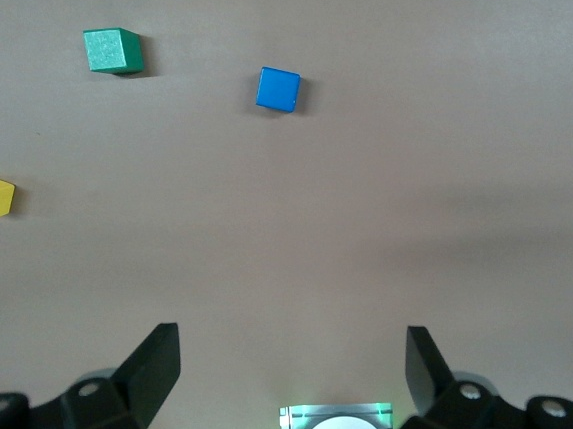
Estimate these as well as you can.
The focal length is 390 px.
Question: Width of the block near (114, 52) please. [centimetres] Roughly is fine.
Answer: 6cm

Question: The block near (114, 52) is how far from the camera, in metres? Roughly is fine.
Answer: 0.49m

